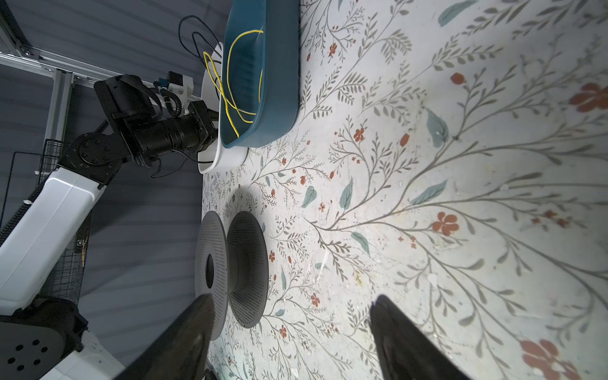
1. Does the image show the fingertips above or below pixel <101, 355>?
Above
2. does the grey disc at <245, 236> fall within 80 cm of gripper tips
Yes
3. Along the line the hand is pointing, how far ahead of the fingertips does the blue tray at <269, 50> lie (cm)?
24.1 cm
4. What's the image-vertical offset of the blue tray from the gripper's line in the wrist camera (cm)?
10.8 cm up
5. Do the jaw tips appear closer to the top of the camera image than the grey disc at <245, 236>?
No
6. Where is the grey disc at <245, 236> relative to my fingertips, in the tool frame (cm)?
8.7 cm left; 18.1 cm down; 26.5 cm forward
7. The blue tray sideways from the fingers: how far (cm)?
2.5 cm left
